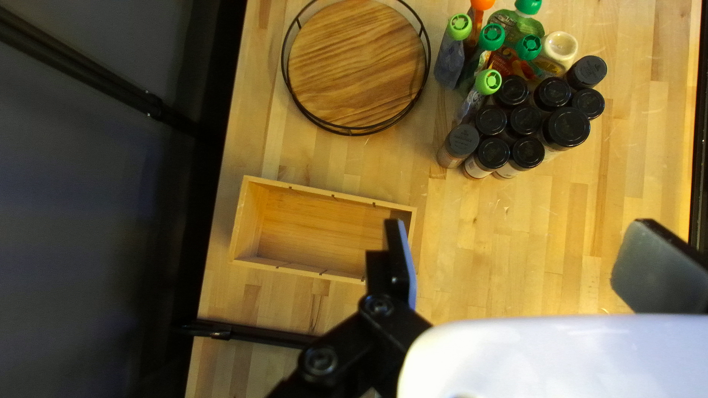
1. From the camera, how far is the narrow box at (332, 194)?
563 mm
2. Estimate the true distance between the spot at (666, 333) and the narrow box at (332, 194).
496 mm
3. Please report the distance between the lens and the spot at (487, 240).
625 mm
